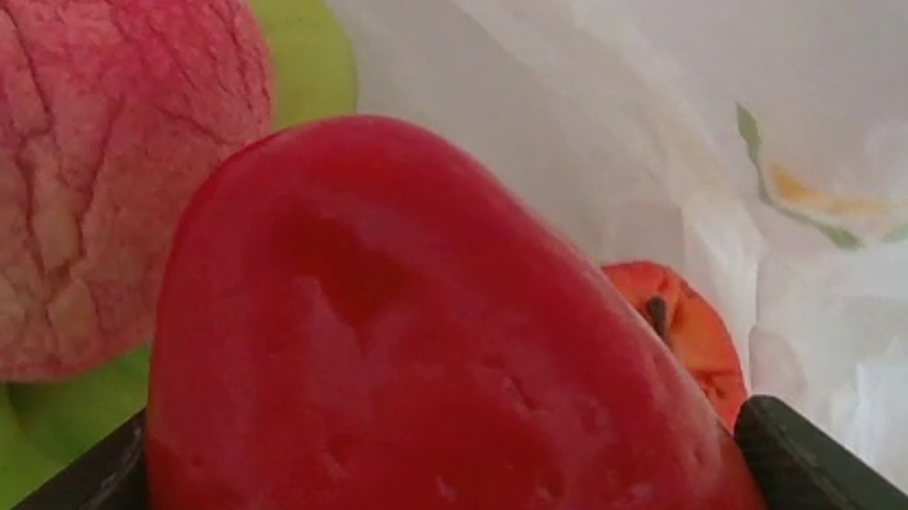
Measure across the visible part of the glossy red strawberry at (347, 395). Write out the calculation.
Physical size ≈ 5.3 cm
Edges: (151, 395), (704, 395)
Apparent size = 704 − 151 = 553 px
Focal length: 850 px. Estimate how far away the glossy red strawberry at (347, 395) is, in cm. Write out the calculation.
Depth = focal length × physical size ÷ apparent size = 850 × 5.3 ÷ 553 = 8.1 cm
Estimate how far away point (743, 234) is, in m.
0.29
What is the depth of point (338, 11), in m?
0.24
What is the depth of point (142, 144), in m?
0.10
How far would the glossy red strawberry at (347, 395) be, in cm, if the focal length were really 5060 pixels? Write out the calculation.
Depth = focal length × physical size ÷ apparent size = 5060 × 5.3 ÷ 553 = 48.5 cm
